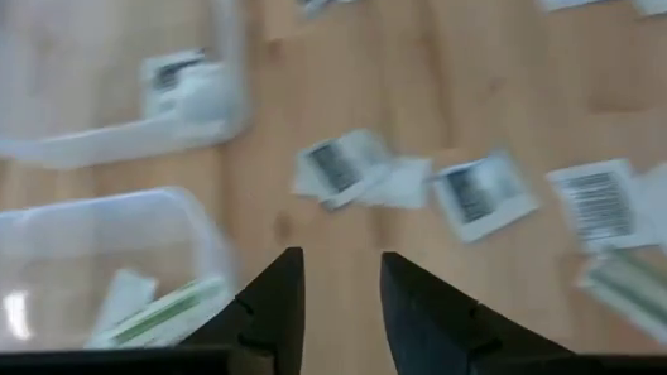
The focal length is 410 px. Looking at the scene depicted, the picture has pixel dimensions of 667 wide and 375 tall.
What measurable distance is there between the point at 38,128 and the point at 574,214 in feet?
1.341

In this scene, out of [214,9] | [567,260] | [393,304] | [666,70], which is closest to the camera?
[393,304]

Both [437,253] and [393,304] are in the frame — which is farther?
[437,253]

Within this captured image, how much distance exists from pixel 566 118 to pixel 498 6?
3.96 inches

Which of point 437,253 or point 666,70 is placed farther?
point 666,70

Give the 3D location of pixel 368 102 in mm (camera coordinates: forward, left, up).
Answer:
(306, -25, 62)

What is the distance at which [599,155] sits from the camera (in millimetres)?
278

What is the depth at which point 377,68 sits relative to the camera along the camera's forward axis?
313mm

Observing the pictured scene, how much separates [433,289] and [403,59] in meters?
0.260

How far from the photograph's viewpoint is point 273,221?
0.936 feet

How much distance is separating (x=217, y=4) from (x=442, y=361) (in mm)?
353

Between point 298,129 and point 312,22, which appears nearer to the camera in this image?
point 298,129

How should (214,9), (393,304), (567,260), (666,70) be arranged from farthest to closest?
(214,9) → (666,70) → (567,260) → (393,304)

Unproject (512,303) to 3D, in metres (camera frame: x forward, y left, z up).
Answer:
(0.256, -0.109, -0.072)

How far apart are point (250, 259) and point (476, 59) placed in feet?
0.715

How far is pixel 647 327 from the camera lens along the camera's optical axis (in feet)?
0.801

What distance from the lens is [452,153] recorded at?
0.288 metres

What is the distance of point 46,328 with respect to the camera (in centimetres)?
27.7

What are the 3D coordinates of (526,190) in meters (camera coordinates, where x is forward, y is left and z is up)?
(0.275, -0.126, -0.002)

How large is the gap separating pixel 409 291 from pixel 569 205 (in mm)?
230

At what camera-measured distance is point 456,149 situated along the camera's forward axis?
289 millimetres

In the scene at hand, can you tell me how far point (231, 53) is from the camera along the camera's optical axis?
0.329m

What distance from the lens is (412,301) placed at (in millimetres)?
82
